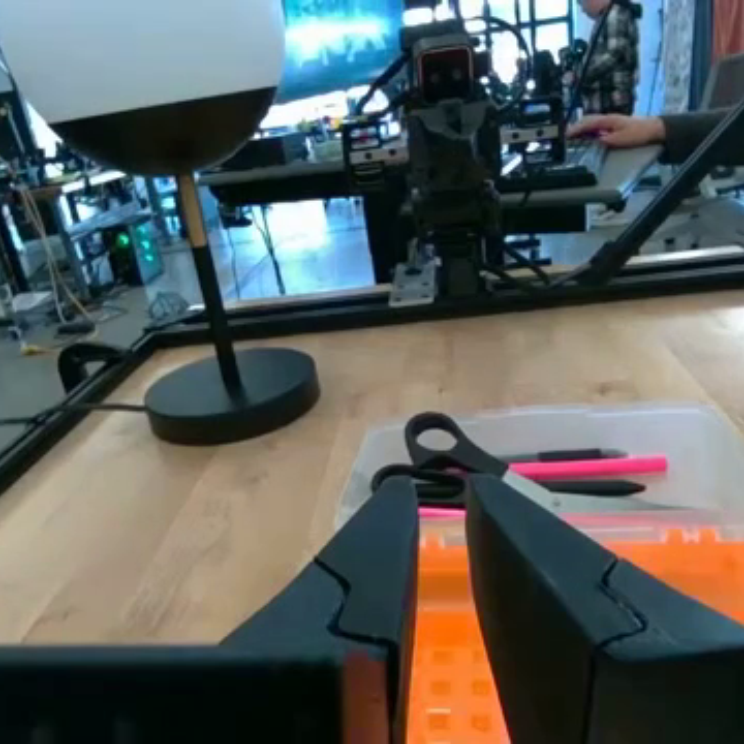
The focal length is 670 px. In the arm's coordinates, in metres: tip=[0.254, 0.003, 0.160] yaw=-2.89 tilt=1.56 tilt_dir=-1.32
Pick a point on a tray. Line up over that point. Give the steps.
Tray: at (585, 474)
Spot straight below the gripper: below the image
Offset right in the image ≈ 0.101 m
Offset up in the image ≈ 0.273 m
Image right, in the arm's axes = (cos(yaw), sin(yaw)) = (cos(-2.89), sin(-2.89)) = (-0.969, -0.249)
Image up, in the arm's axes = (-sin(yaw), cos(yaw)) = (0.249, -0.969)
Move = offset right × image right + offset up × image up = 0.101 × (-0.969, -0.249) + 0.273 × (0.249, -0.969) = (-0.030, -0.290) m
New position = tip + move = (0.254, 0.003) + (-0.030, -0.290) = (0.224, -0.287) m
Length of the move = √((-0.030)² + (-0.290)²) = 0.292 m
Lined up before the move (within 0.02 m)? 0.292 ≥ 0.02, so no
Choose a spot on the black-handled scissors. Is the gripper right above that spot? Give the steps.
Black-handled scissors: at (435, 447)
Spot straight below the gripper: below the image
Offset right in the image ≈ 0.010 m
Offset up in the image ≈ 0.304 m
Image right, in the arm's axes = (cos(yaw), sin(yaw)) = (cos(-2.89), sin(-2.89)) = (-0.969, -0.249)
Image up, in the arm's axes = (-sin(yaw), cos(yaw)) = (0.249, -0.969)
Move = offset right × image right + offset up × image up = 0.010 × (-0.969, -0.249) + 0.304 × (0.249, -0.969) = (0.066, -0.297) m
New position = tip + move = (0.254, 0.003) + (0.066, -0.297) = (0.320, -0.294) m
Length of the move = √(0.066² + (-0.297)²) = 0.304 m
Lined up (within 0.02 m)? 0.304 ≥ 0.02, so no
